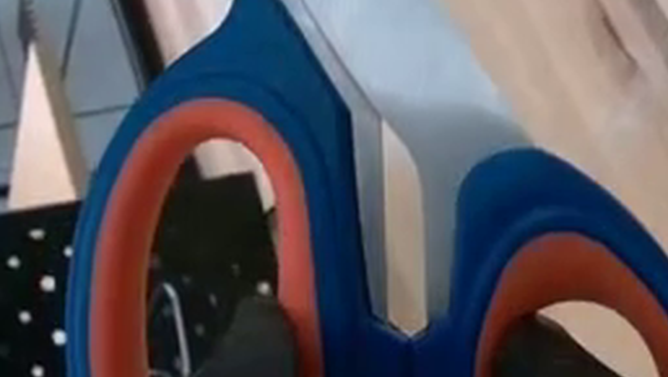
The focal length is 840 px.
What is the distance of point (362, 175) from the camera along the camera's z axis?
0.10 meters

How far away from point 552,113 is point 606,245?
0.19m

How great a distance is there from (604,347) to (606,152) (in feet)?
0.21

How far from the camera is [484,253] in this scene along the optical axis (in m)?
0.10

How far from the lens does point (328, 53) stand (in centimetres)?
10.2

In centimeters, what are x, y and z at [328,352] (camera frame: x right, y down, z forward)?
(0.0, 1.8, 9.2)

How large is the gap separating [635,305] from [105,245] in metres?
0.06

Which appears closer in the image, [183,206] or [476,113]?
[476,113]

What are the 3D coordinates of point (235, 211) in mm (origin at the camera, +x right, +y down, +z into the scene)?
(-51, 12, 438)

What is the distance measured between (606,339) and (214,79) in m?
0.21

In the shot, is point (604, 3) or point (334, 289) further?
point (604, 3)

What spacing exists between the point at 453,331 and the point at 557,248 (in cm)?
1.5

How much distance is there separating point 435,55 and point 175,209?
334 millimetres

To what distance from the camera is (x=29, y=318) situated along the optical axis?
1.249 feet

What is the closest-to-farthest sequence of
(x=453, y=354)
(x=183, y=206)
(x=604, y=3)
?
(x=453, y=354)
(x=604, y=3)
(x=183, y=206)

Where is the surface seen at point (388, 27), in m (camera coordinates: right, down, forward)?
(0.007, -0.020, 0.104)

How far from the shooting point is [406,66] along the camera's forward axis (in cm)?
10.3

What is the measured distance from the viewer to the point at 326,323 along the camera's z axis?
9.8 cm

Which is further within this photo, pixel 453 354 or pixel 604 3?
pixel 604 3

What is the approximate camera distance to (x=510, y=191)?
0.324 ft

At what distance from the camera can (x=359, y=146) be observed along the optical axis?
10.2cm

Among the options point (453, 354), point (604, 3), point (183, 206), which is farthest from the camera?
point (183, 206)

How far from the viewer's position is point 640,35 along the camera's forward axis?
0.805 ft
